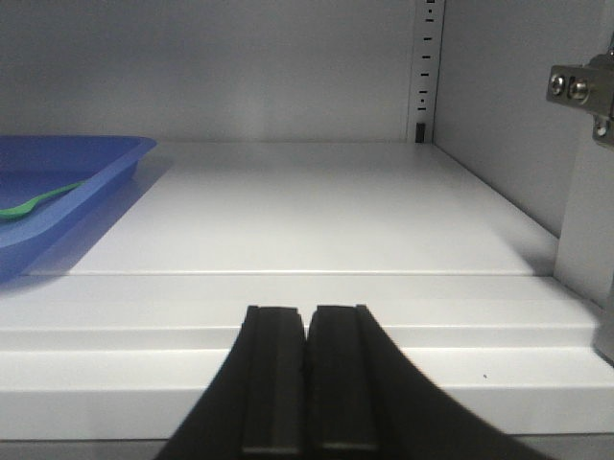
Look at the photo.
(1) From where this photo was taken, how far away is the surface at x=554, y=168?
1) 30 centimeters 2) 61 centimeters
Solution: 1)
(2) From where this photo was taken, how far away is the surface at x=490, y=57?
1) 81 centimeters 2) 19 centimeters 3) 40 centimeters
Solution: 3)
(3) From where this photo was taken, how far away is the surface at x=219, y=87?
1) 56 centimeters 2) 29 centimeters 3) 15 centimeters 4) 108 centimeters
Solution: 1)
